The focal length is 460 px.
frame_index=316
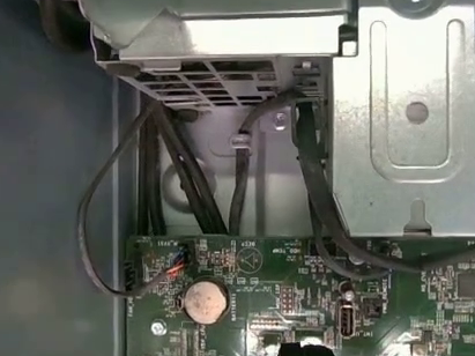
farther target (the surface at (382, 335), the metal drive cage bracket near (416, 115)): The surface at (382, 335)
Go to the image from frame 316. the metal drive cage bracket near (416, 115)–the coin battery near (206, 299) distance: 13.0 cm
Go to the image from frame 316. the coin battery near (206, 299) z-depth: 21.3 cm
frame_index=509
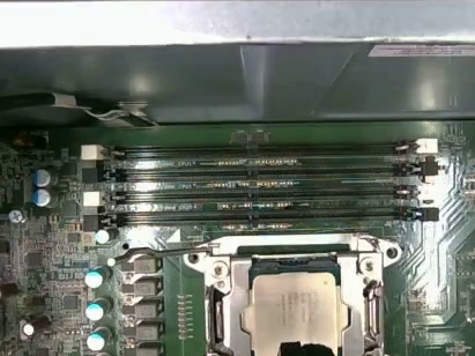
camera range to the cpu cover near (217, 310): 21.3 cm
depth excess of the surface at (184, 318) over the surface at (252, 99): 4.6 cm
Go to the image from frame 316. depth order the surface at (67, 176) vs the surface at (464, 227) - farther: The surface at (67, 176)
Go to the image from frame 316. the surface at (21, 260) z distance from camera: 15.0 cm
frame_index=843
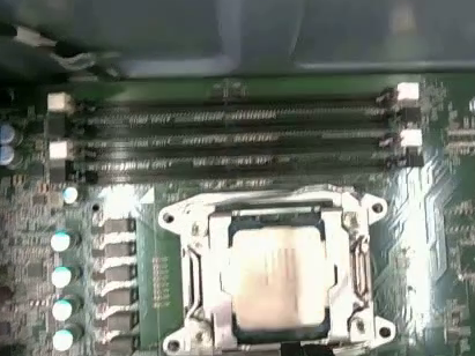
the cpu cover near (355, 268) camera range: 19.8 cm
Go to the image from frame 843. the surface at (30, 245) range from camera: 20.7 cm
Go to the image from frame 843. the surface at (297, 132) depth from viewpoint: 20.8 cm
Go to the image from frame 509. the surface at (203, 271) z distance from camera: 21.6 cm
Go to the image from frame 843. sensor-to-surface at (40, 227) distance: 20.7 cm
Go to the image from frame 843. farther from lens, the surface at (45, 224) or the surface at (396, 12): The surface at (45, 224)
